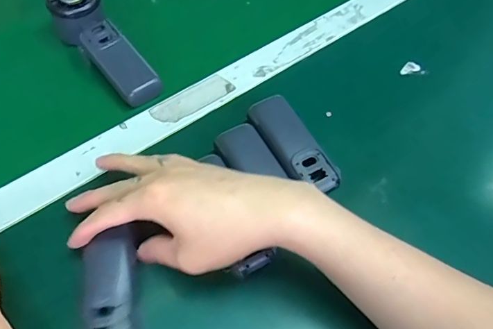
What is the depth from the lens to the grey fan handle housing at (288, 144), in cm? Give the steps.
Opposite edges: (261, 100), (327, 193)
True size across the view ~ 10.5 cm
Apparent size = sqrt((327 - 261)**2 + (193 - 100)**2) = 114 px
Focal length ~ 450 px
Depth = focal length * true size / apparent size = 450 * 10.5 / 114 = 41.4 cm
